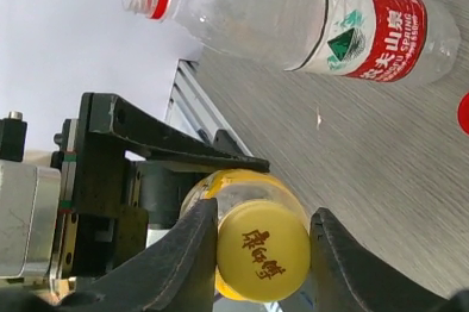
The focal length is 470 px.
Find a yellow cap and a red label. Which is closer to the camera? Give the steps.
Yellow cap: pixel (264, 247), depth ≈ 14.6 cm
Red label: pixel (399, 8), depth ≈ 28.6 cm
Compare the depths: 14.6 < 28.6
Closer: yellow cap
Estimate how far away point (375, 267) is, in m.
0.092
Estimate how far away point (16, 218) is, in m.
0.168
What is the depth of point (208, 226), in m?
0.123
